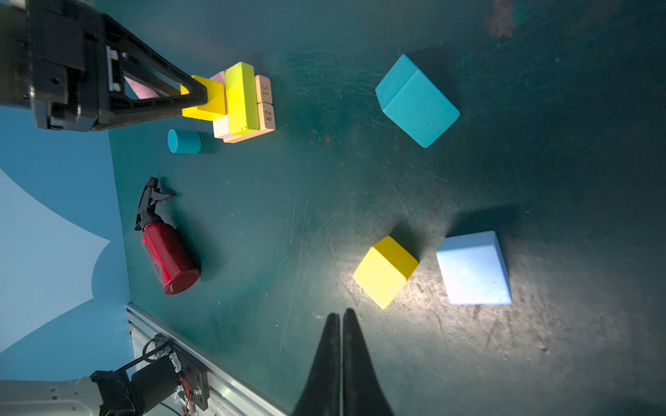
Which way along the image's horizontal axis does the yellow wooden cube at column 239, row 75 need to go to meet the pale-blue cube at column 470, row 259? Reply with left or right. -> Right.
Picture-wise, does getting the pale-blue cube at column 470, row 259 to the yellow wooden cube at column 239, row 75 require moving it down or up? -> Up.
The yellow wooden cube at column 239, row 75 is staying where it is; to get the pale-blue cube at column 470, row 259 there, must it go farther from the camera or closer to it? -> Farther.
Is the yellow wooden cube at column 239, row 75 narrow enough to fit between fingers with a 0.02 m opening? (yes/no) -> No.
